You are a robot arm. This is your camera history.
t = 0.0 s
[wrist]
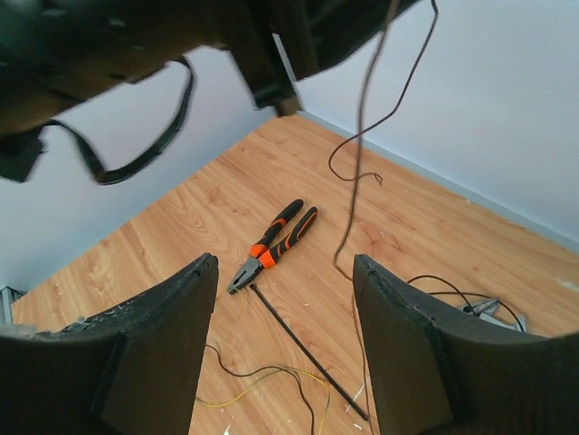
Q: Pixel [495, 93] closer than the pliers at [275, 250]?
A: yes
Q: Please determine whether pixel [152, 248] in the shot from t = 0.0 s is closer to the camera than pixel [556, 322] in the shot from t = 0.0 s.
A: no
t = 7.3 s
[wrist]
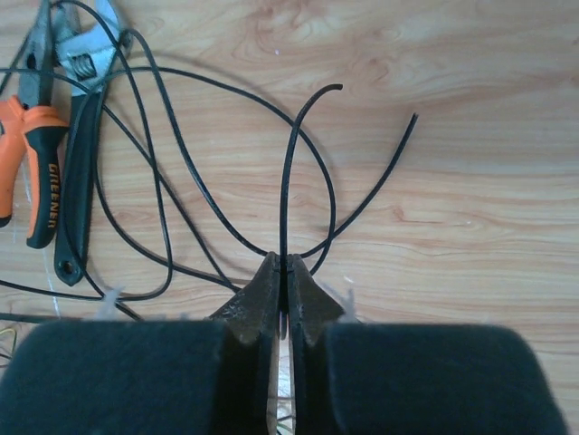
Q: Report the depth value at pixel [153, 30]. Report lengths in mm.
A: 211 millimetres
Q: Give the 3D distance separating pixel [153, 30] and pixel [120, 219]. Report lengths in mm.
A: 121 millimetres
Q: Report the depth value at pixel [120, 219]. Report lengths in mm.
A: 235 millimetres
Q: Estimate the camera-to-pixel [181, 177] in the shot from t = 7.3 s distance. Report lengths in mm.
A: 219 millimetres
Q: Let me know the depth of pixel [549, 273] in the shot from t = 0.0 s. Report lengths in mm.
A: 443 millimetres
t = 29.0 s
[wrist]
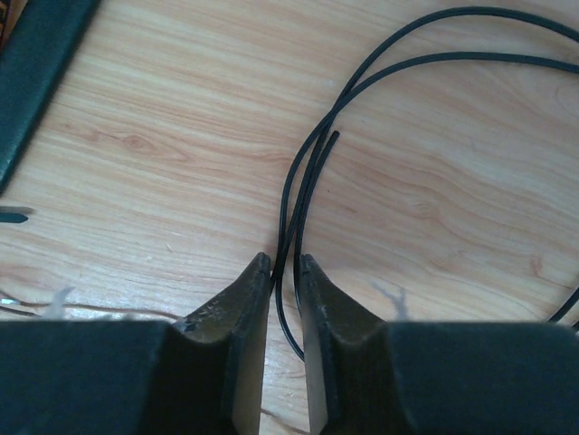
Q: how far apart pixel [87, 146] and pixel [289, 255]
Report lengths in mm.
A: 97 millimetres
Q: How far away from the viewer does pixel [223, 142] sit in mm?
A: 142 millimetres
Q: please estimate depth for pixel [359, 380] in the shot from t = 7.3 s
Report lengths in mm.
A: 30 millimetres
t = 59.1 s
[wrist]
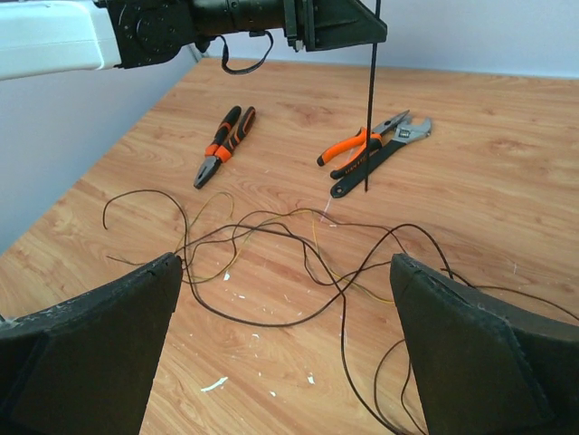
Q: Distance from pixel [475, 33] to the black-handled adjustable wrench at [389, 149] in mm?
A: 238 millimetres
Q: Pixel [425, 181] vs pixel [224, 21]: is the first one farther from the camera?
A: yes
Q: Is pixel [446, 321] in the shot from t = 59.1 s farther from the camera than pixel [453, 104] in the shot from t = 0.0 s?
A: no
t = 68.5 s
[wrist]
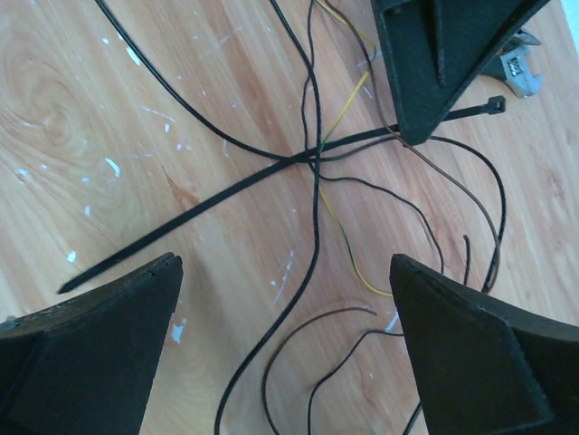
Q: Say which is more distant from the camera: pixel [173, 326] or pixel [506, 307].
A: pixel [173, 326]
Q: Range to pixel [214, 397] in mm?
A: 175 millimetres
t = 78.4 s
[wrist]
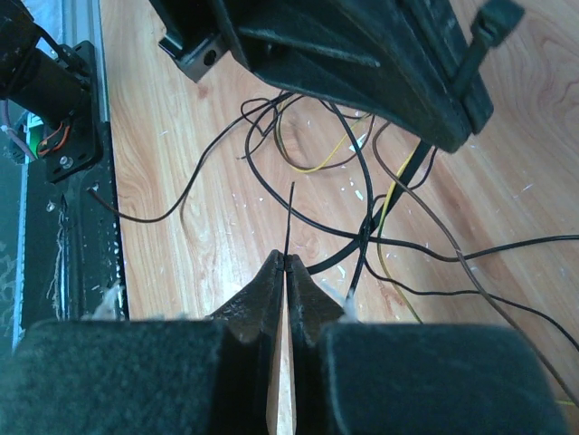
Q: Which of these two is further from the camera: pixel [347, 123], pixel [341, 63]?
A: pixel [347, 123]
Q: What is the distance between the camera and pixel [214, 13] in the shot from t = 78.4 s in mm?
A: 113 millimetres
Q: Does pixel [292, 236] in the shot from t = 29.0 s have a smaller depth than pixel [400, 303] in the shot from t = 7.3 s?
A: yes
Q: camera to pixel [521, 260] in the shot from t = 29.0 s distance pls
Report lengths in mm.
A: 148 millimetres
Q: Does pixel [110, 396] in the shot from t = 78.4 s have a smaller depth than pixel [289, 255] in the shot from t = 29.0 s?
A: yes
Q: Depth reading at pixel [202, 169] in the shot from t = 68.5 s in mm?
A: 184 millimetres
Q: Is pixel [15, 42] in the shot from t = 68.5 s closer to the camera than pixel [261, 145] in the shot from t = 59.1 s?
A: yes
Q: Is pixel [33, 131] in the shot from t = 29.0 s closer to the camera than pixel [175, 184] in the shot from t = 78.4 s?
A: yes
